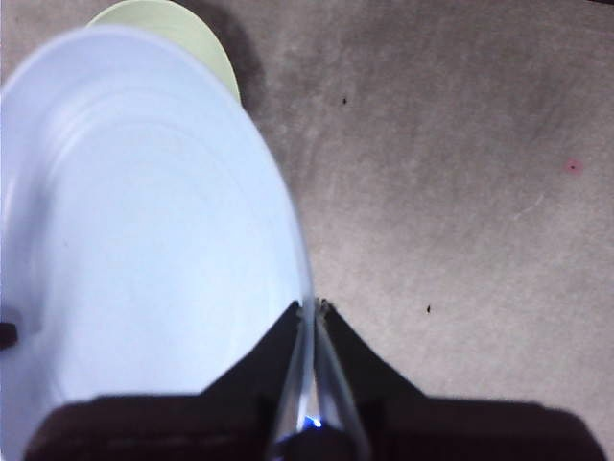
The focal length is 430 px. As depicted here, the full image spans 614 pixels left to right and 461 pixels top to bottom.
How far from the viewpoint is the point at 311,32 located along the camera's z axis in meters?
0.33

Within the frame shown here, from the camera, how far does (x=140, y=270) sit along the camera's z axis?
0.619ft

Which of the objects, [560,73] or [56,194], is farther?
[560,73]

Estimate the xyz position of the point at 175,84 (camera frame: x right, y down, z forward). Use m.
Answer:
(-0.055, -0.057, 0.170)

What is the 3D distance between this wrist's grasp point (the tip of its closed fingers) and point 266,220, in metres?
0.06

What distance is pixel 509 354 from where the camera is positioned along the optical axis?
302 millimetres

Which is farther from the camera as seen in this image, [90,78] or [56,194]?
[56,194]

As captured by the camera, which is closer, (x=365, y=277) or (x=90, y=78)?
(x=90, y=78)

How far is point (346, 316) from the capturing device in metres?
0.34

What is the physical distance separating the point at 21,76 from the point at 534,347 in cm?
32.7

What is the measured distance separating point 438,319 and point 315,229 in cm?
11.5

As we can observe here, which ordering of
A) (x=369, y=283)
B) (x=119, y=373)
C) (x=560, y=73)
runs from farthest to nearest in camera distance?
(x=369, y=283) → (x=560, y=73) → (x=119, y=373)

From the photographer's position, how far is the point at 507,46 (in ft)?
0.92

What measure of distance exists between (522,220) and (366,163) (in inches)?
4.45

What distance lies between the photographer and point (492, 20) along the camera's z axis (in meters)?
0.28

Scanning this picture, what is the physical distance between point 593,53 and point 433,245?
6.03 inches

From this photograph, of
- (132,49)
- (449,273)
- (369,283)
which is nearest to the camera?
(132,49)

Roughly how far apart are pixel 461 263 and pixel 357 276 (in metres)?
0.08

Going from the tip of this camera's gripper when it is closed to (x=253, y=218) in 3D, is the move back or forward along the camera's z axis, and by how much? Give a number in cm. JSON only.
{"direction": "forward", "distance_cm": 4.3}

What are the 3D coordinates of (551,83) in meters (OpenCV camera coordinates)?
(0.148, -0.092, 0.273)

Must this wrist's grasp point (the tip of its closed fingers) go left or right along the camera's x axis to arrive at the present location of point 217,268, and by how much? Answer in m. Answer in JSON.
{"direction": "left", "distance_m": 0.040}

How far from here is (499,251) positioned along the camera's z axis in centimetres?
29.6

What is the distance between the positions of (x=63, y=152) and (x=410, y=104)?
0.714ft

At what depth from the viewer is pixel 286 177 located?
0.35m

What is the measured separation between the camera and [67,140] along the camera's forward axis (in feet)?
0.63

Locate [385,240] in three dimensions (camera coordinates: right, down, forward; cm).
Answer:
(5.3, 0.9, 32.5)

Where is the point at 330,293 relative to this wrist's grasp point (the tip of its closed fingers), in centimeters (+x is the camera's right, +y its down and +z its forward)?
(1.2, 2.2, 22.3)
